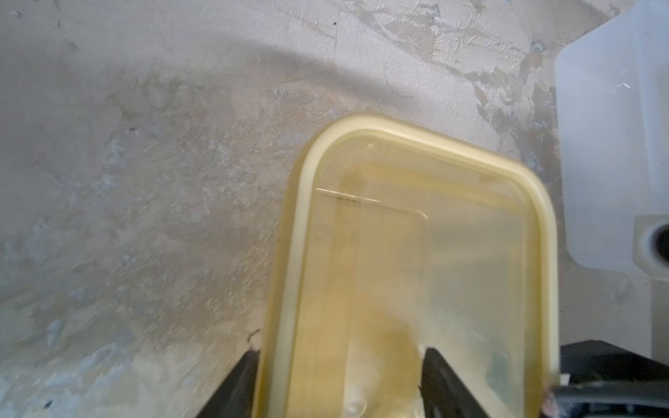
estimated depth of the spot at pixel x=221, y=351 - 13.2 centimeters
distance from camera to the spot at pixel x=215, y=197 - 13.6 centimeters
deeper object, the spot at pixel x=584, y=218 vs the spot at pixel x=58, y=341 - the spot at pixel x=584, y=218
